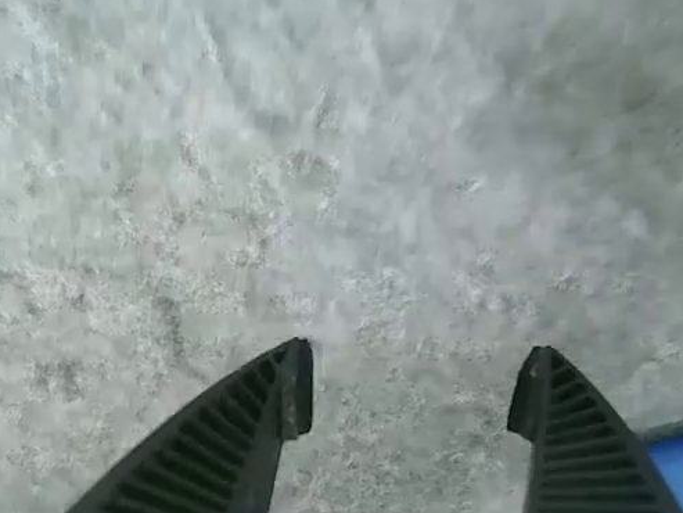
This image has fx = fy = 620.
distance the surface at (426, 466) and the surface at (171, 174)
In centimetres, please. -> 14.5 centimetres
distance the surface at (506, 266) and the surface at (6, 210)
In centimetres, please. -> 16.4 centimetres
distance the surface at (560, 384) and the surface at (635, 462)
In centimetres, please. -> 2.5 centimetres
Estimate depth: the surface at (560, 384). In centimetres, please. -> 11.7 centimetres
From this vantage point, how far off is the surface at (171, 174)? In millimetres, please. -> 199 millimetres
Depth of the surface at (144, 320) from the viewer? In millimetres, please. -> 221 millimetres
